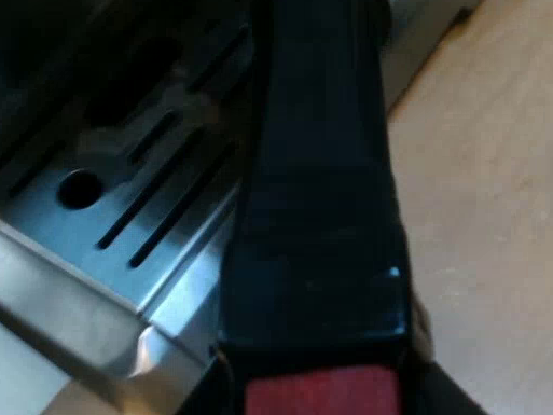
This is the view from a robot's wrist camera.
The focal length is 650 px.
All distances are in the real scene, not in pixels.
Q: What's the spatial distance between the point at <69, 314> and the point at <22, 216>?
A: 4.8cm or so.
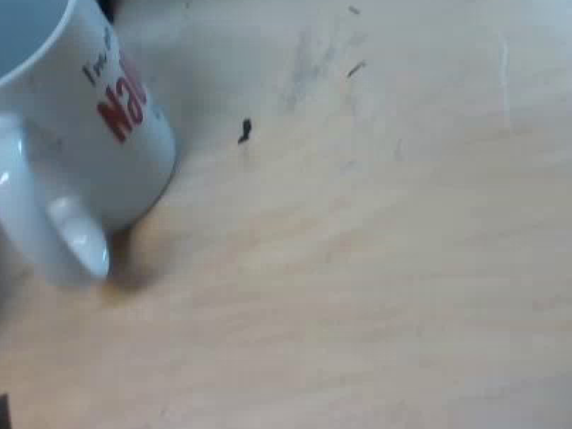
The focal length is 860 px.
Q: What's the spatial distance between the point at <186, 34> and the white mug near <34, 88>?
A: 13.9cm or so.
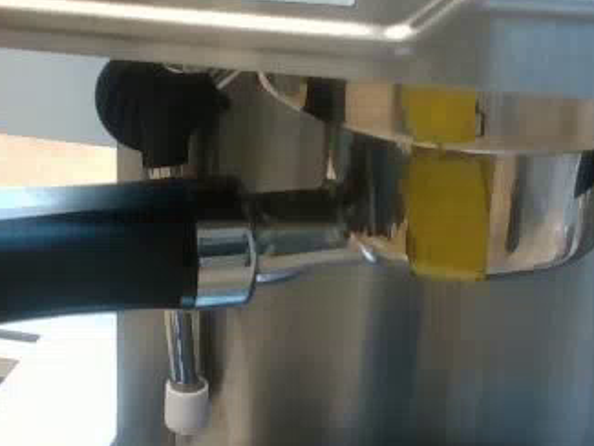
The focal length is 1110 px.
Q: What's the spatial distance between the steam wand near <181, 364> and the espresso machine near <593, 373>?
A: 11.7cm or so.
